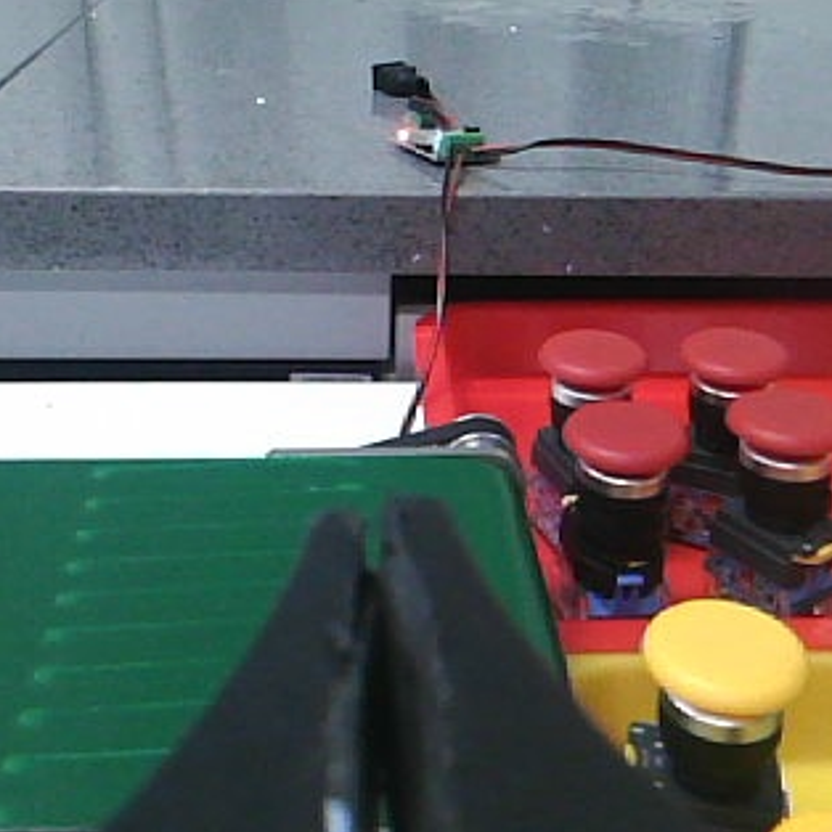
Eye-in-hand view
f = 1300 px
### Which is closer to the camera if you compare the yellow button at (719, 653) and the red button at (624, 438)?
The yellow button sits closer.

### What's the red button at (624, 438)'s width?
Probably around 0.037 metres.

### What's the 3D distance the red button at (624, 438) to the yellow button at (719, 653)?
They're about 0.099 metres apart.

